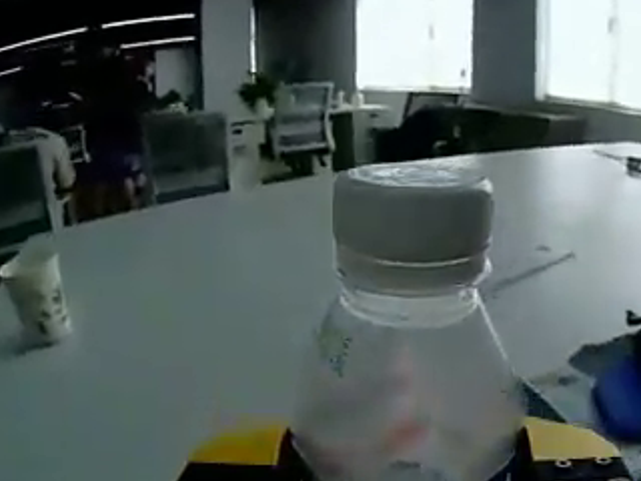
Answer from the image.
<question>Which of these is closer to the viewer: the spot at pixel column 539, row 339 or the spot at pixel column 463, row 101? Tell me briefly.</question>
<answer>Should be the spot at pixel column 539, row 339.</answer>
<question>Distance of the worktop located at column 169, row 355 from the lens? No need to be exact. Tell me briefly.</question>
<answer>The depth is 34cm.</answer>
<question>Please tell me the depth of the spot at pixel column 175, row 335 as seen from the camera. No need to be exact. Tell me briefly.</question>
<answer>The camera is 37cm from the spot at pixel column 175, row 335.</answer>
